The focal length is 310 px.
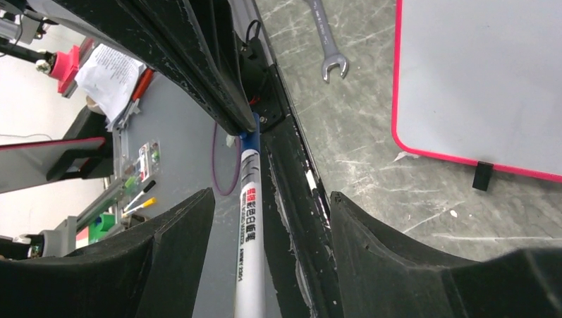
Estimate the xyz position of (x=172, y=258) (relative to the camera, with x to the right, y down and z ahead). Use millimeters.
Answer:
(-33, 30, 92)

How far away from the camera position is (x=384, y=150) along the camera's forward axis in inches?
15.37

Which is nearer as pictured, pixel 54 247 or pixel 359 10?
pixel 359 10

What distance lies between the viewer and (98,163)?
3.596ft

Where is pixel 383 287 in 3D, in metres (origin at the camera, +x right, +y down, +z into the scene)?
(0.021, 0.027, 0.063)

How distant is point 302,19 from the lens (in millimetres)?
535

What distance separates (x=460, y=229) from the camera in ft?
1.050

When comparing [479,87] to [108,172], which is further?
[108,172]

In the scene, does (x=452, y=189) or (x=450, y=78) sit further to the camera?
(x=452, y=189)

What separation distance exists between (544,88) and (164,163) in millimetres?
666

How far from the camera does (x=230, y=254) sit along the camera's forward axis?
51.2 cm

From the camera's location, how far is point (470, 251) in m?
0.310

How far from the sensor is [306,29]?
20.56 inches

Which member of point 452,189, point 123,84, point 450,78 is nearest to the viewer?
point 450,78

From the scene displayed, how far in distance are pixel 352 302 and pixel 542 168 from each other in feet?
0.899

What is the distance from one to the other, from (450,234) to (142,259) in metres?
0.335

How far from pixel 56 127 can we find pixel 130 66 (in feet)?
6.961

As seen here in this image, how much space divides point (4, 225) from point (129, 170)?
1927mm

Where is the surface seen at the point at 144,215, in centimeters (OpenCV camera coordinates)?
(-31.8, 13.1, 70.8)

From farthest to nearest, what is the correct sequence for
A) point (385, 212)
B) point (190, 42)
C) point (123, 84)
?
1. point (123, 84)
2. point (385, 212)
3. point (190, 42)

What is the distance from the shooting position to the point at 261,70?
21.10 inches

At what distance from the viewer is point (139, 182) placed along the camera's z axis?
745mm

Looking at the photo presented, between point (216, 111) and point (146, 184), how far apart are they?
2.069 ft
